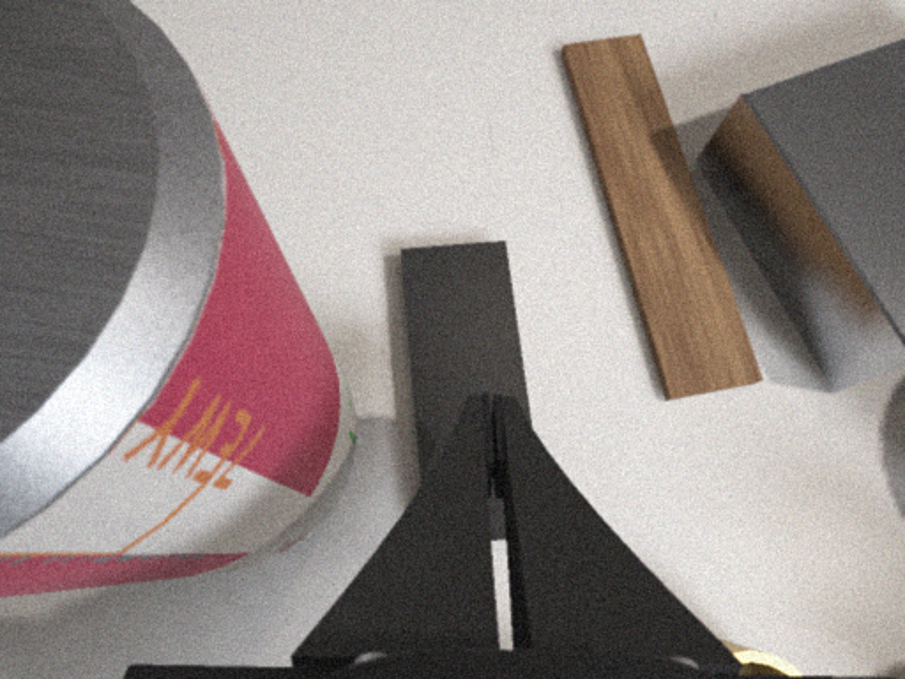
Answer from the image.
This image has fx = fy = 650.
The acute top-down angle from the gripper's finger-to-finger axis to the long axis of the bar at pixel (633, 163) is 78°.
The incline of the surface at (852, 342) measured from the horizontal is 90°.
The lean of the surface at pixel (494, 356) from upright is 90°.
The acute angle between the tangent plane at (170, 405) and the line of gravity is 0°.
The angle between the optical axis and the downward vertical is 18°.
